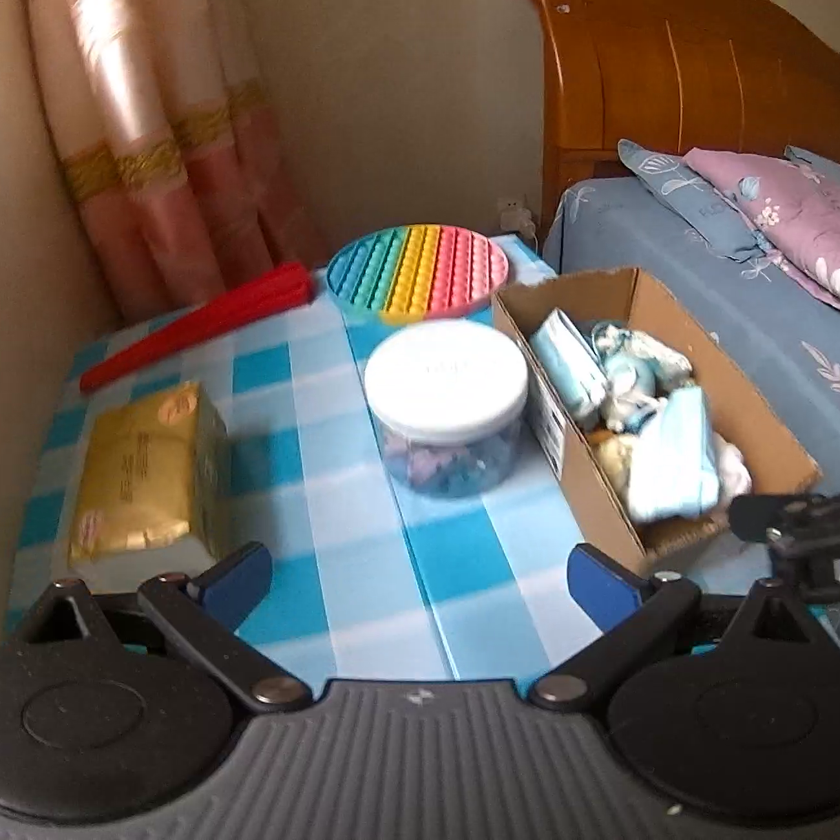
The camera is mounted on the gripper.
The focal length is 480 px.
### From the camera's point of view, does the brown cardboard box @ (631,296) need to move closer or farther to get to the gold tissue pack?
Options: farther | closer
closer

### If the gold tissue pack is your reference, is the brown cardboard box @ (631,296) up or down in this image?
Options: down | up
up

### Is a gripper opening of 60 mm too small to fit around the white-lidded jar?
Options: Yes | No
Yes

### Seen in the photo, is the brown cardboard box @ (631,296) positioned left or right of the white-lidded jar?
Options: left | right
right

